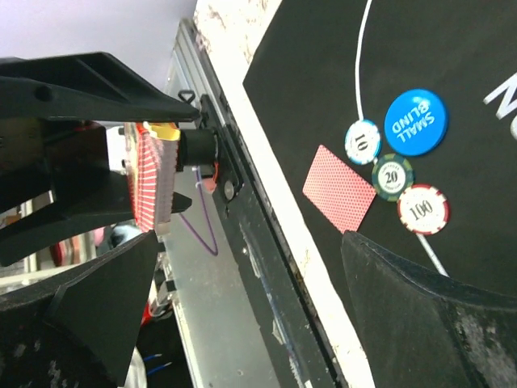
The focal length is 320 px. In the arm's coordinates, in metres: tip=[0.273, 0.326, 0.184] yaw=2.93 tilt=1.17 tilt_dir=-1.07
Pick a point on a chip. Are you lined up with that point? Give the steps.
Chip: pixel (422, 206)
Where the gripper would land if lowered straight down: (437, 207)
Offset right in the picture ≈ -0.011 m
Offset up in the picture ≈ 0.000 m
Picture right, in the arm's axes = (cos(yaw), sin(yaw)) = (cos(2.93), sin(2.93)) = (-0.978, 0.210)
Picture up, in the arm's axes = (-sin(yaw), cos(yaw)) = (-0.210, -0.978)
Move = offset right × picture right + offset up × picture up = -0.011 × (-0.978, 0.210) + 0.000 × (-0.210, -0.978) = (0.011, -0.002) m
New position = tip + move = (0.273, 0.326) + (0.011, -0.002) = (0.284, 0.324) m
Length of the move = √(0.011² + (-0.002)²) = 0.011 m
Lined up (within 0.02 m)? 0.011 < 0.02, so yes
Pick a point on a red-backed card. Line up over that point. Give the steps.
Red-backed card: pixel (334, 187)
Where the gripper would land if lowered straight down: (437, 207)
Offset right in the picture ≈ -0.108 m
Offset up in the picture ≈ 0.008 m
Picture right, in the arm's axes = (cos(yaw), sin(yaw)) = (cos(2.93), sin(2.93)) = (-0.978, 0.210)
Picture up, in the arm's axes = (-sin(yaw), cos(yaw)) = (-0.210, -0.978)
Move = offset right × picture right + offset up × picture up = -0.108 × (-0.978, 0.210) + 0.008 × (-0.210, -0.978) = (0.104, -0.031) m
New position = tip + move = (0.273, 0.326) + (0.104, -0.031) = (0.377, 0.295) m
Length of the move = √(0.104² + (-0.031)²) = 0.109 m
Lined up before the move (within 0.02 m)? 0.109 ≥ 0.02, so no
